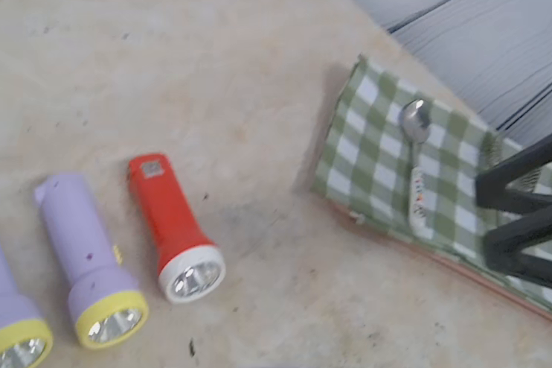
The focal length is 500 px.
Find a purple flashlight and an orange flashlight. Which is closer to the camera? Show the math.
Purple flashlight: at (7, 339), depth: about 27.3 cm
Orange flashlight: at (190, 258), depth: about 34.0 cm
Comparison: 27.3 < 34.0
Closer: purple flashlight
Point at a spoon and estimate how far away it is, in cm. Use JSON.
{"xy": [418, 112], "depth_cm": 56.0}
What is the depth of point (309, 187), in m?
0.476
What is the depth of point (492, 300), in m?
0.467
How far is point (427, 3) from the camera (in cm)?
72.2
